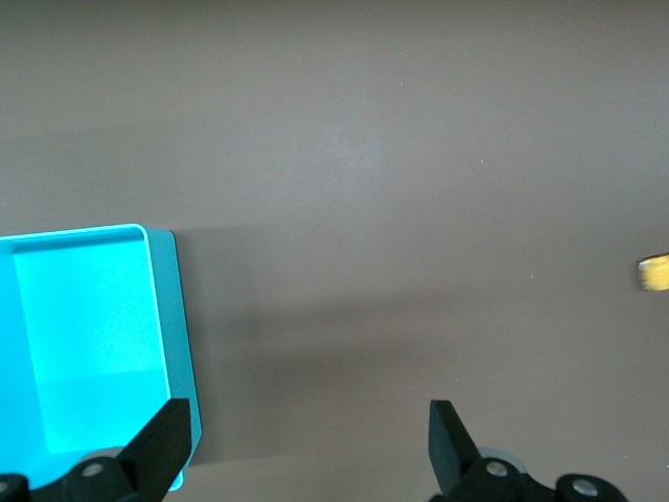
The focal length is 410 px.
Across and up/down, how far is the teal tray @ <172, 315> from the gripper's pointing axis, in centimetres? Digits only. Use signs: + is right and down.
[-19.6, 4.2]
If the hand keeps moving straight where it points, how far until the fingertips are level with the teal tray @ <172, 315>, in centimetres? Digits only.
33.7
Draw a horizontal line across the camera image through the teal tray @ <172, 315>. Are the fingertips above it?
no
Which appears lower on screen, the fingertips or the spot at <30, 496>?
the spot at <30, 496>
